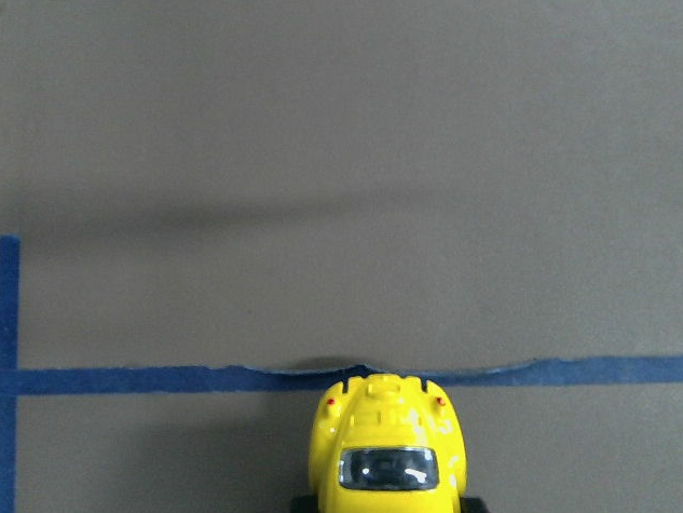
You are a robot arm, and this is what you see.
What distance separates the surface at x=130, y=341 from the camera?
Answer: Approx. 7.7 in.
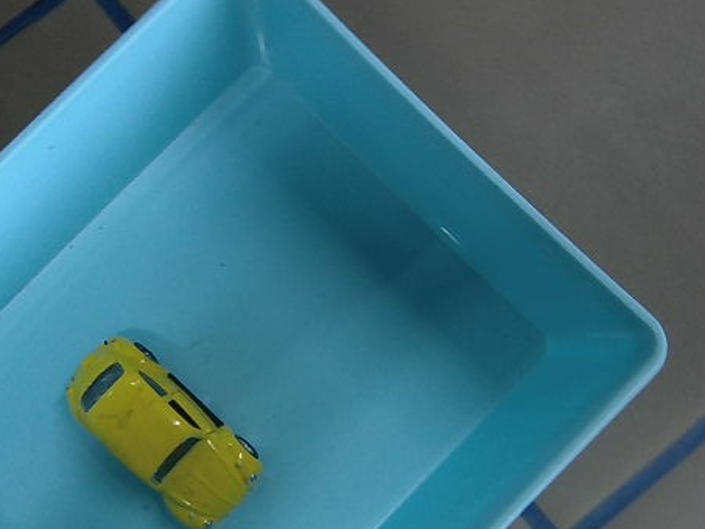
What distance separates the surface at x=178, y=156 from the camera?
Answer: Approx. 15.2 in.
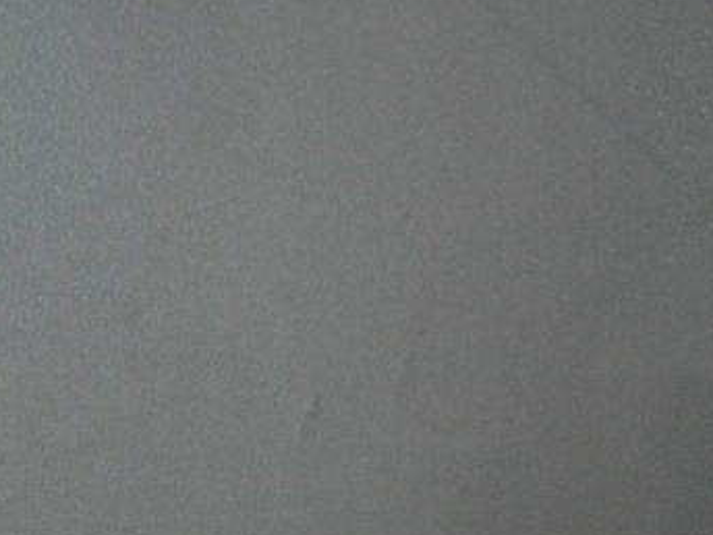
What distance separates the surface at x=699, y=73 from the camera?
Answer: Approx. 7.6 in.
